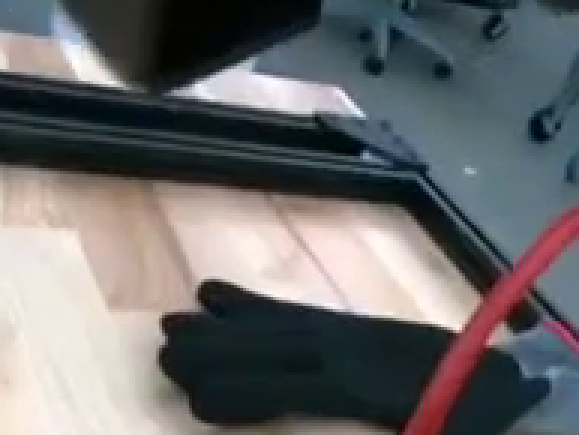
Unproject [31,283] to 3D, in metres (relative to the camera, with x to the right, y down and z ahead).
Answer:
(-0.112, 0.029, 0.420)

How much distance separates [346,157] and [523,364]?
197 millimetres

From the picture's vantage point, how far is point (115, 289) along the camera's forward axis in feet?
1.432

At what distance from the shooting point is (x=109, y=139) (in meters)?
0.529

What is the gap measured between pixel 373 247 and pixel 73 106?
0.613ft

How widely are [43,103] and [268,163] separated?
130mm

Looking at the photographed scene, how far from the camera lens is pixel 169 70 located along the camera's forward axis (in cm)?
9.9

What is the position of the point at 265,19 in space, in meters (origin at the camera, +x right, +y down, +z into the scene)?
(-0.003, -0.021, 0.111)

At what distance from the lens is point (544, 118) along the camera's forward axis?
136.87 inches

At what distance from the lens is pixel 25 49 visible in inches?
25.03

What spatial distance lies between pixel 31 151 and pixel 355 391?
217 millimetres

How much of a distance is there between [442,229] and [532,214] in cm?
230.0

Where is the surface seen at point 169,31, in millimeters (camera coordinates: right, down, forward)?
(-12, -18, 98)

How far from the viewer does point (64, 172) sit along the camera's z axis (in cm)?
51.6

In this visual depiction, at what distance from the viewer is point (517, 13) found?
465.8 cm

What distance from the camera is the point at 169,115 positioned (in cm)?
58.5

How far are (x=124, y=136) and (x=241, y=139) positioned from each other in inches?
3.41

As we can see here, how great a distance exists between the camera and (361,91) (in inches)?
128.09
